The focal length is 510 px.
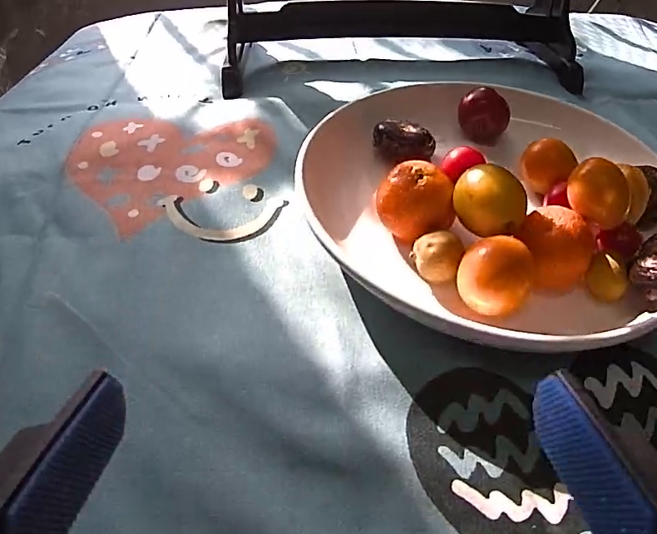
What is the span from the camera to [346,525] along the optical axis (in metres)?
0.183

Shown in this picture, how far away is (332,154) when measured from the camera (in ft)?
1.067

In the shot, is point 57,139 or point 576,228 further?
point 57,139

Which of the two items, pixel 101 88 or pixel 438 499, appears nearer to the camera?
pixel 438 499

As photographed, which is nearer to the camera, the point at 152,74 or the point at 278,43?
the point at 152,74

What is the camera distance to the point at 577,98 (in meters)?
0.453

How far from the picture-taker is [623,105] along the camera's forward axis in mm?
428

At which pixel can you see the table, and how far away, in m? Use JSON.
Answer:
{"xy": [245, 492], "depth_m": 0.191}

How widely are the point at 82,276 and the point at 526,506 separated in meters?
0.254

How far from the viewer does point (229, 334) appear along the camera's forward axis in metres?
0.248

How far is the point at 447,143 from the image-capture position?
14.40 inches

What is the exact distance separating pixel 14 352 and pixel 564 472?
0.252 m

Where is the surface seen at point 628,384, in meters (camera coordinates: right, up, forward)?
(0.148, -0.061, 0.218)

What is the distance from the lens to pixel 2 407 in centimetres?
20.7

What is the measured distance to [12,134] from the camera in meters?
0.371

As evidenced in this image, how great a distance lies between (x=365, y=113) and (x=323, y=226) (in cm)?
12.8

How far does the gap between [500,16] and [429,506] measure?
48.2 cm

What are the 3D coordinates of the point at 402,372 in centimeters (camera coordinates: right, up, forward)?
(3.4, -4.9, 23.3)
